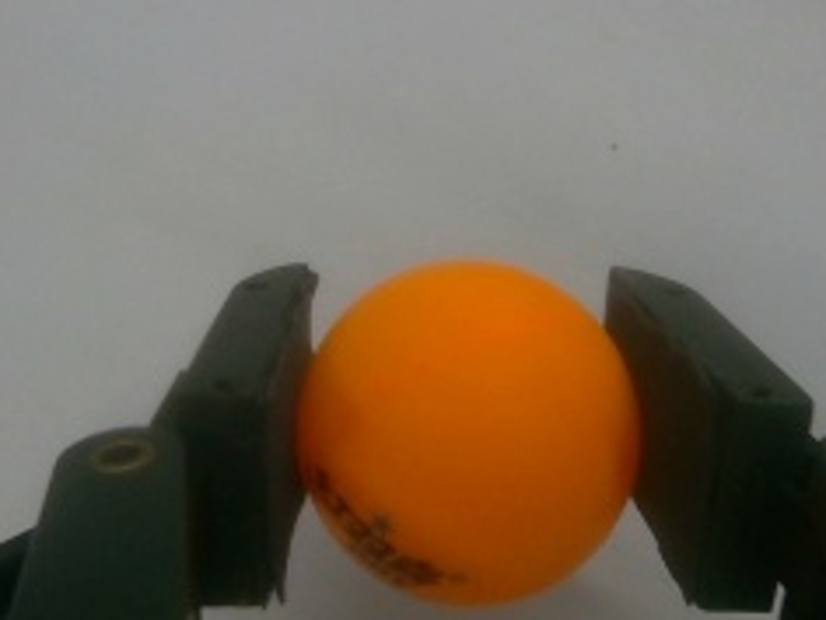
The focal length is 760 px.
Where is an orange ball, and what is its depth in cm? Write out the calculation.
Location: (467, 422)
Opposite edges: (469, 264), (469, 604)
Apparent size = 604 - 264 = 340 px
Physical size ~ 3.5 cm
Distance = focal length * physical size / apparent size = 760 * 3.5 / 340 = 7.8 cm
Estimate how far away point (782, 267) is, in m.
0.167
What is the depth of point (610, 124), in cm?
18.9
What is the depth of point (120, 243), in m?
0.167
